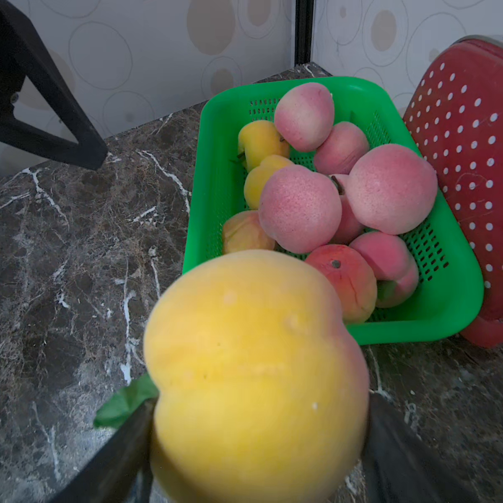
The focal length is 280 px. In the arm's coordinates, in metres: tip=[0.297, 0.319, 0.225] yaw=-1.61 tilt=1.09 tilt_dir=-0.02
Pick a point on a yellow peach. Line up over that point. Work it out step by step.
Yellow peach: pixel (253, 369)
Spot straight below the gripper: (264, 410)
Offset right in the picture: about -0.001 m
Offset up in the picture: about 0.004 m
Picture right, in the arm's axes = (cos(yaw), sin(yaw)) = (cos(-1.61), sin(-1.61)) = (-0.039, -0.999)
Picture up, in the arm's axes = (-sin(yaw), cos(yaw)) = (0.999, -0.039)
Move = offset right * picture right + offset up * picture up = -0.001 * (-0.039, -0.999) + 0.004 * (0.999, -0.039) = (0.004, 0.001) m
Goal = tip + move = (0.297, 0.319) + (0.004, 0.001) = (0.301, 0.320) m
Length of the move = sqrt(0.004^2 + 0.001^2) = 0.004 m
Already lined up (within 0.02 m)? 0.004 < 0.02, so yes
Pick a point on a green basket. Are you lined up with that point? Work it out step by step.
Green basket: pixel (465, 283)
Spot straight below the gripper: (264, 410)
Offset right in the picture: about 0.169 m
Offset up in the picture: about 0.107 m
Picture right, in the arm's axes = (cos(yaw), sin(yaw)) = (cos(-1.61), sin(-1.61)) = (-0.039, -0.999)
Picture up, in the arm's axes = (-sin(yaw), cos(yaw)) = (0.999, -0.039)
Move = offset right * picture right + offset up * picture up = 0.169 * (-0.039, -0.999) + 0.107 * (0.999, -0.039) = (0.100, -0.173) m
Goal = tip + move = (0.297, 0.319) + (0.100, -0.173) = (0.397, 0.146) m
Length of the move = sqrt(0.100^2 + (-0.173)^2) = 0.200 m
Lined up (within 0.02 m)? 0.200 >= 0.02, so no
